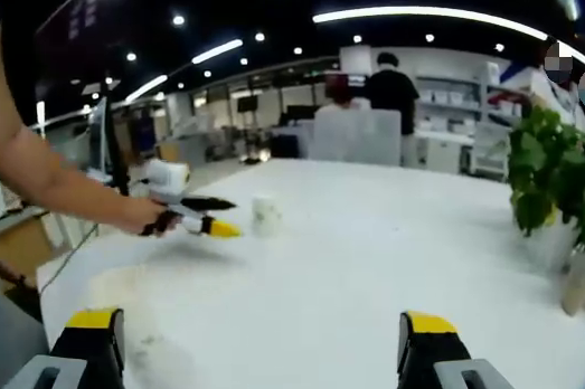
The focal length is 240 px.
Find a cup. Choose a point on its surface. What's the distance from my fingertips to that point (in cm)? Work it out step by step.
Where the fingertips would meet: at (278, 306), depth ≈ 12.8 cm
Cup: at (265, 211), depth ≈ 47.5 cm
Forward = object depth - fingertip depth = 47.5 - 12.8 = 34.7 cm
Right of the fingertips ≈ 0.3 cm
Down from the fingertips ≈ -5.1 cm
Total distance = sqrt(forward^2 + right^2 + down^2) = sqrt(34.7^2 + 0.3^2 + (-5.1)^2) = 35.1 cm
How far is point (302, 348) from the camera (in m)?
0.234
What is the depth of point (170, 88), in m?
5.194
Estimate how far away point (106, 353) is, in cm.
6.4
